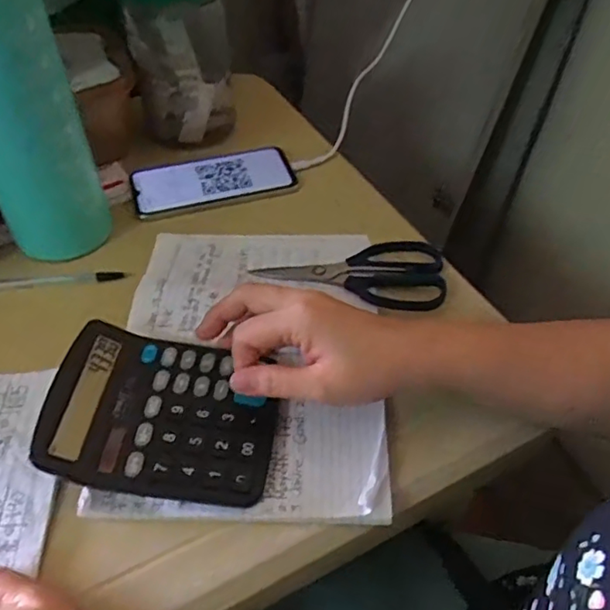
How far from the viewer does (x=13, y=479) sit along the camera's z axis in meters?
0.384

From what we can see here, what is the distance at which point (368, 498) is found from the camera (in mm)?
362

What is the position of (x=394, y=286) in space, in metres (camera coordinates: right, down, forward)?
(0.077, -0.016, 0.502)

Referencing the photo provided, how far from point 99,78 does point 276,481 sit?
436 millimetres

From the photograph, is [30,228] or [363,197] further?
[363,197]

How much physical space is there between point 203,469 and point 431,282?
0.822 ft

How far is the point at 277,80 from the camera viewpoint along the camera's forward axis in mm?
1707

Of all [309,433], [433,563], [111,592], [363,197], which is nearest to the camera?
[111,592]

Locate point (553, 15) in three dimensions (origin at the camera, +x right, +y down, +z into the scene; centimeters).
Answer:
(37.5, -43.7, 89.3)

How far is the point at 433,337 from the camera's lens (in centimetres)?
38.3

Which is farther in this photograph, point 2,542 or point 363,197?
point 363,197

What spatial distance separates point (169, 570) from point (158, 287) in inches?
8.68

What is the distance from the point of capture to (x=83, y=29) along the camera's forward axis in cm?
63.5

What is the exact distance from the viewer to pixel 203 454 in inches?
14.92

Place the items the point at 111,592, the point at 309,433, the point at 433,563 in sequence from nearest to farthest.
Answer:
the point at 111,592 → the point at 309,433 → the point at 433,563

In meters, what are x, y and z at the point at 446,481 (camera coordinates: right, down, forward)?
(0.096, 0.121, 0.393)

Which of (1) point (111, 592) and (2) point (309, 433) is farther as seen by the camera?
(2) point (309, 433)

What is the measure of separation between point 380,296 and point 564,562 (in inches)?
9.76

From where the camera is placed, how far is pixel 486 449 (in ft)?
1.328

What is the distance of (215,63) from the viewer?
637 millimetres

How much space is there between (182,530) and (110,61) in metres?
0.457

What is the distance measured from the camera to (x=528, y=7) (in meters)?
0.877

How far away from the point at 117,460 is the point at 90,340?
0.306ft
